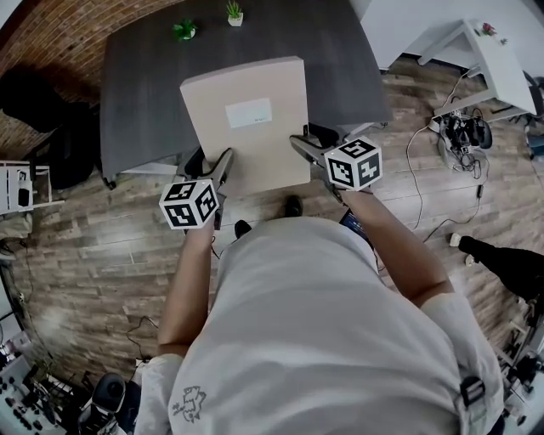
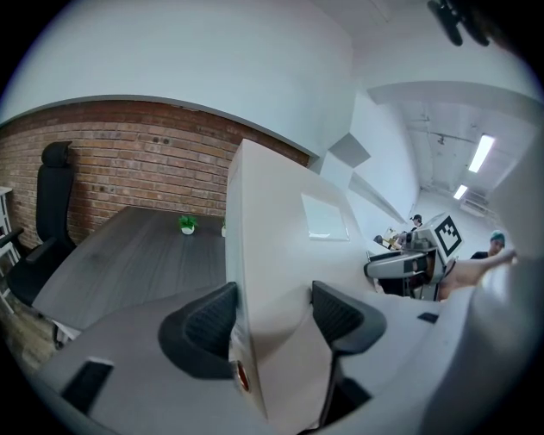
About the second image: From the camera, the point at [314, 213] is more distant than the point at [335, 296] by 3in.
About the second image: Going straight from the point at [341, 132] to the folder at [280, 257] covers 42in.
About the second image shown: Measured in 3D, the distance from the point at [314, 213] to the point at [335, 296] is 3in.
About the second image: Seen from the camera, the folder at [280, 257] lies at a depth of 4in.
